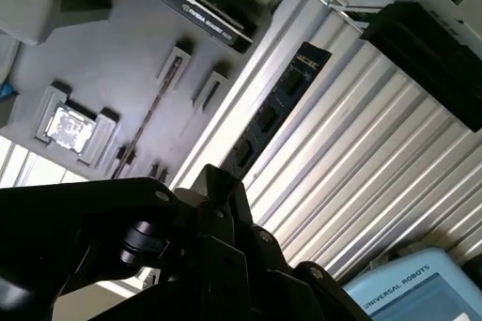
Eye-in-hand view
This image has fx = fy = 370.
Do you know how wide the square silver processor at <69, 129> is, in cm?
approximately 3.7 centimetres
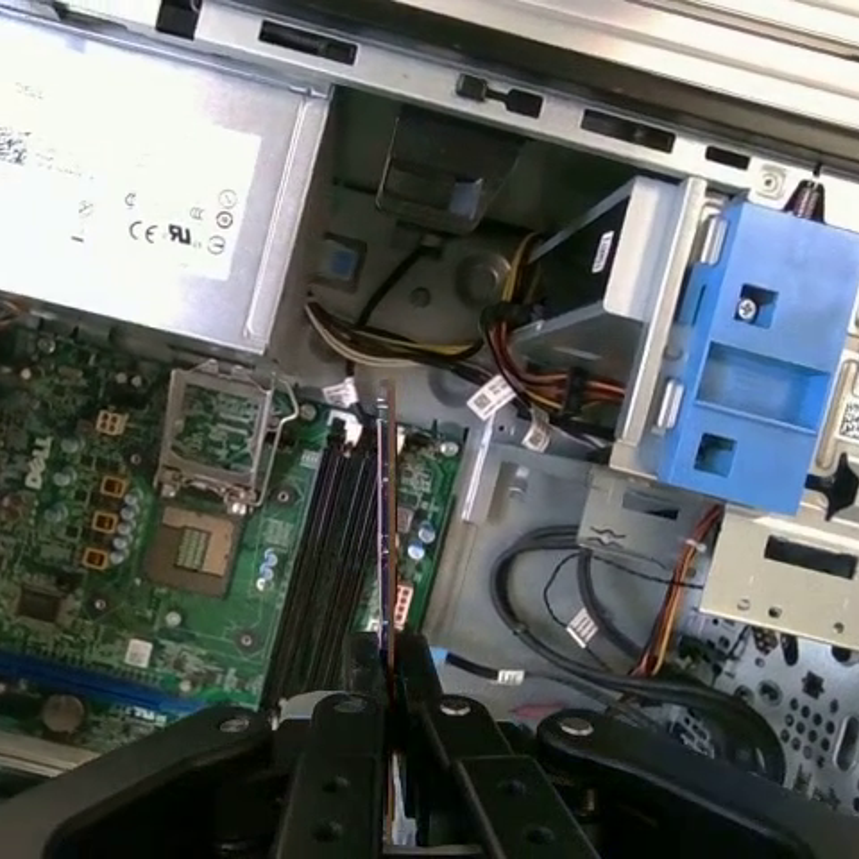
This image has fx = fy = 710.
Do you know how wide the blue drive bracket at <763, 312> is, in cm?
approximately 4.2 centimetres
